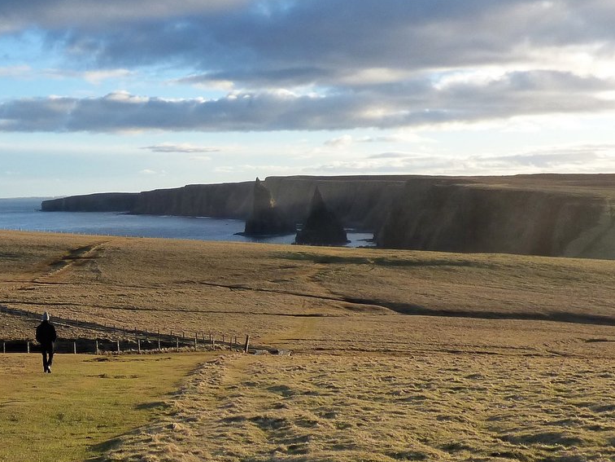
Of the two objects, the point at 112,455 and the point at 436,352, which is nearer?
the point at 112,455

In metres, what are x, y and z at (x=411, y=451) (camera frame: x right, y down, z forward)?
(1.61, 3.56, 15.50)

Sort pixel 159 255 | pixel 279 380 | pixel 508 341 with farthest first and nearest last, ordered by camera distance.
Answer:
pixel 159 255 → pixel 508 341 → pixel 279 380

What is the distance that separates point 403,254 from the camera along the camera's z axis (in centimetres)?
6984

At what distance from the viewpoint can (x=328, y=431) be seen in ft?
55.9

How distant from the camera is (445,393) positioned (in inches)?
886

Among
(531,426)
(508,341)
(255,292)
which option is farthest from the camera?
(255,292)

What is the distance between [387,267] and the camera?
63.2 meters

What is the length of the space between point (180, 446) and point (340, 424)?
11.8 ft

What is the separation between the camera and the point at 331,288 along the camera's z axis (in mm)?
55194

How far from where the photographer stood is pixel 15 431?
54.5 feet

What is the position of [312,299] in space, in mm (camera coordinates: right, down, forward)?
(163, 3704, 50986)

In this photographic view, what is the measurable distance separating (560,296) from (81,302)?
26.2 meters

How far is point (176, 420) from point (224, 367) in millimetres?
8895

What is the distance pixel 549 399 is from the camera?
2189 centimetres

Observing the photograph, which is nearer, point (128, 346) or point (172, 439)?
point (172, 439)

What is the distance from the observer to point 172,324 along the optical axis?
1592 inches

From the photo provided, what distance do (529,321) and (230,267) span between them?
23.4 meters

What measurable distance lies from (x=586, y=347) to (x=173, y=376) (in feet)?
63.9

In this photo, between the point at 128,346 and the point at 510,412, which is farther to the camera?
the point at 128,346

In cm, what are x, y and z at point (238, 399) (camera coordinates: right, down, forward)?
(-157, 378, 2085)

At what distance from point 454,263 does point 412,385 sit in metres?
41.5

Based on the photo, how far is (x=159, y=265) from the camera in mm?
63172
